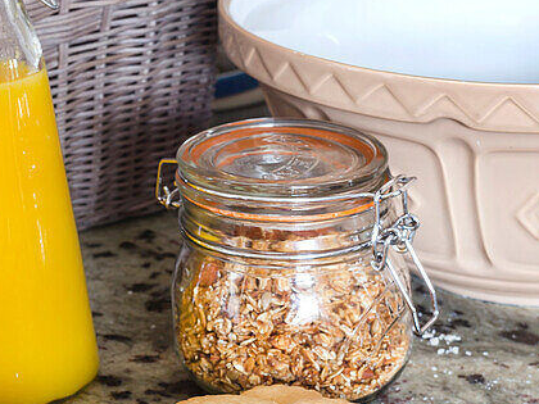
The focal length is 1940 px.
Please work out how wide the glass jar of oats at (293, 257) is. 11.9 cm
